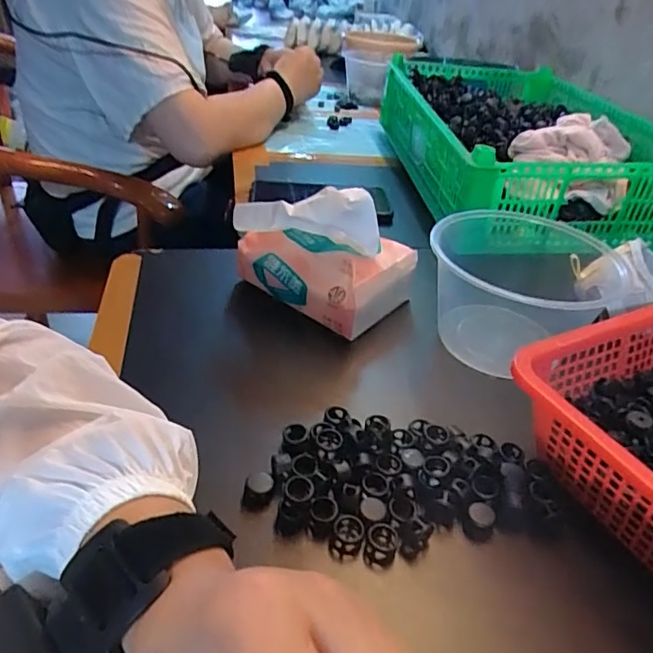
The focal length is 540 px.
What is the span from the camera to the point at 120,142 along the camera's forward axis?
83.4 cm

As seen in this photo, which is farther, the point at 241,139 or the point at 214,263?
the point at 241,139

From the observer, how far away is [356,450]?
32.5cm

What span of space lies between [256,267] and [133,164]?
20.41 inches

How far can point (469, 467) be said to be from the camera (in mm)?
325

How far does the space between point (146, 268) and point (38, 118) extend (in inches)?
19.18

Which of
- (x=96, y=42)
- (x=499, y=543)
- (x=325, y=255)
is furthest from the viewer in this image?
(x=96, y=42)

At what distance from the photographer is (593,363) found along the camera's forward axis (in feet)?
1.18

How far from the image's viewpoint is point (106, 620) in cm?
19.7

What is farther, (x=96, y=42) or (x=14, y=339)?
(x=96, y=42)

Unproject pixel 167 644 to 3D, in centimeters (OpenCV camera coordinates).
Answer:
(-5.0, 10.0, 16.8)

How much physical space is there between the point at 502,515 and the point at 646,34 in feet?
3.02

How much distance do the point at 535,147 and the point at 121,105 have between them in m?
0.55

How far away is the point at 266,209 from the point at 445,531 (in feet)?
0.86

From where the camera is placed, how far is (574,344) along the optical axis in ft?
1.13

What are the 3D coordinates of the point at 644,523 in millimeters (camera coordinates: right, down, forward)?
(165, 102, 277)

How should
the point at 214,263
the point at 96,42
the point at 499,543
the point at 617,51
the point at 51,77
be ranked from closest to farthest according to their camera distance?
the point at 499,543, the point at 214,263, the point at 96,42, the point at 51,77, the point at 617,51

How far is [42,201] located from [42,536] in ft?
2.80

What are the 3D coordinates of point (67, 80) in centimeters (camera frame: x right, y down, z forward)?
(-37.6, -35.7, 77.8)

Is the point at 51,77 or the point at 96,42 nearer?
the point at 96,42

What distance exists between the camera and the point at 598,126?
0.62 meters

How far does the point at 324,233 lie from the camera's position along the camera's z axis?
425 millimetres

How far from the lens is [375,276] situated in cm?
43.0
